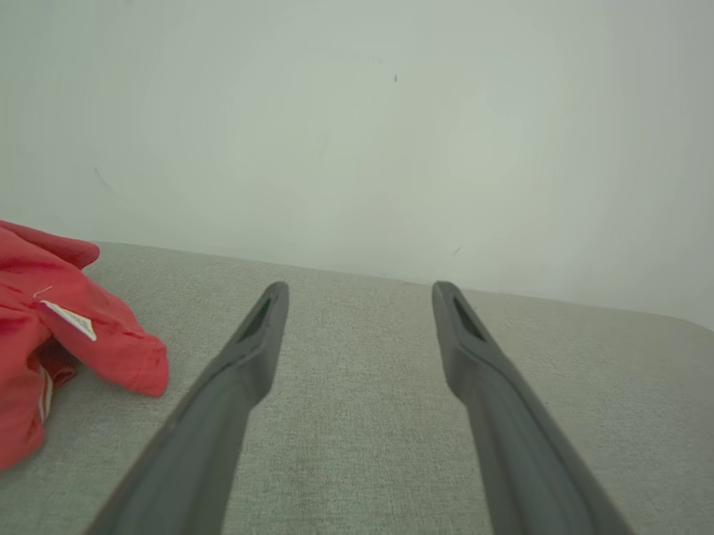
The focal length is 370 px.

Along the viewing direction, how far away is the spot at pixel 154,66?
About 17.6 in.
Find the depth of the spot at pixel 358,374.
About 10.9 in.
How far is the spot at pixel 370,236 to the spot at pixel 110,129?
About 15.5 in.
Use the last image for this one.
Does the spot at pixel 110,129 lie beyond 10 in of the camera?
Yep.
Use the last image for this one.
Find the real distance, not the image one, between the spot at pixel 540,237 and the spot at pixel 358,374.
About 19.0 in.
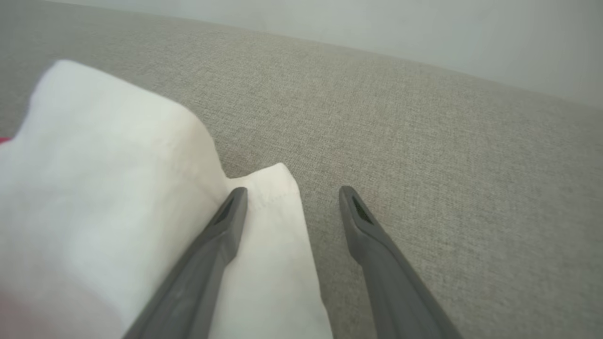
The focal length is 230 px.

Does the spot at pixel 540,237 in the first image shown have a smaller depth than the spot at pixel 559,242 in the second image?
Nope.
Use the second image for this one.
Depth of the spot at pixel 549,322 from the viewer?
About 3.3 in.
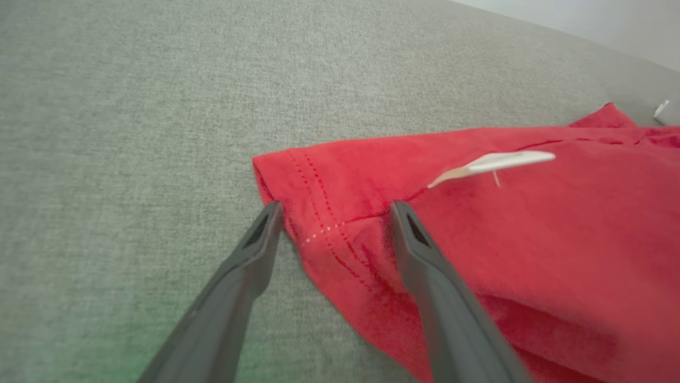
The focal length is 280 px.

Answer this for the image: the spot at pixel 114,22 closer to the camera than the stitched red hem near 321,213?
Nope.
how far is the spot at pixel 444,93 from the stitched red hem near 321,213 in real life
About 4.4 in.
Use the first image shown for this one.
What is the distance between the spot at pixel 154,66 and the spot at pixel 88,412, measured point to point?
About 16.9 in.
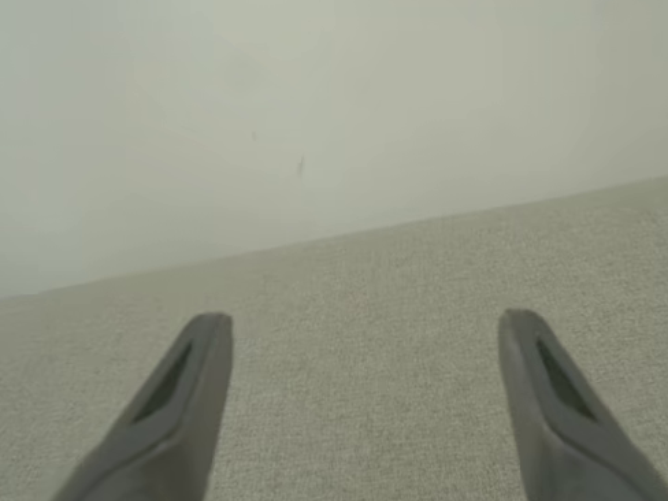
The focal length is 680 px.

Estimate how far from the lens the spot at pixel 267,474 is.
About 11.2 in.
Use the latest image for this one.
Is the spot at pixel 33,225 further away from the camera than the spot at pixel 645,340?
Yep.
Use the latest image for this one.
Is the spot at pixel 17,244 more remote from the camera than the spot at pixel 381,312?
Yep.
